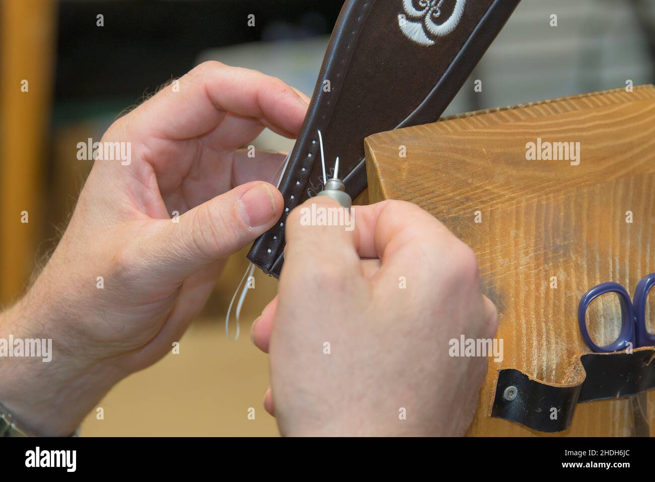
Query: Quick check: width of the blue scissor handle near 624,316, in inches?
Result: 1.3 inches.
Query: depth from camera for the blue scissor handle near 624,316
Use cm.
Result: 48.7 centimetres.
